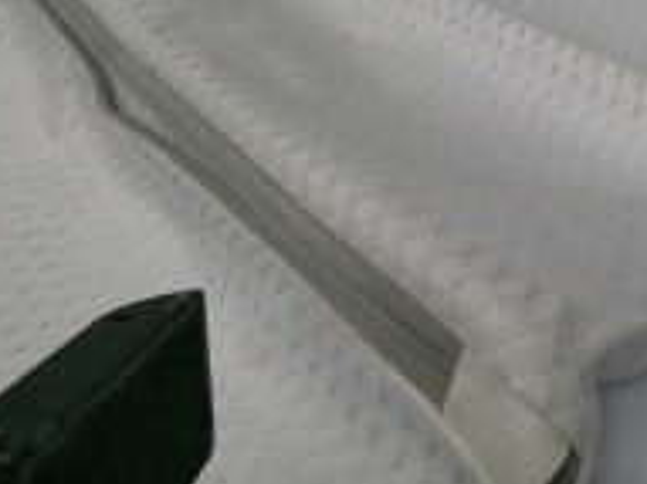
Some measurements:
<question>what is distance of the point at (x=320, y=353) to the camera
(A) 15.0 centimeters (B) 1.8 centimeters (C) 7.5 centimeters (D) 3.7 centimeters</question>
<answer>(A)</answer>
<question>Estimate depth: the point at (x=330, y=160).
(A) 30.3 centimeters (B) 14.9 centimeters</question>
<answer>(B)</answer>
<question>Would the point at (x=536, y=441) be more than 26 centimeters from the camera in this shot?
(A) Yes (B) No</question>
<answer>(B)</answer>
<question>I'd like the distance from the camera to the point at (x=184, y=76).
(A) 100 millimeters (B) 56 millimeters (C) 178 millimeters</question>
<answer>(C)</answer>
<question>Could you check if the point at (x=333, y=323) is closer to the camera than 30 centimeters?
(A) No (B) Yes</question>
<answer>(B)</answer>
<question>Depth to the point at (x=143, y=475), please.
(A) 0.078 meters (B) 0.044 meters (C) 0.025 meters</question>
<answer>(A)</answer>
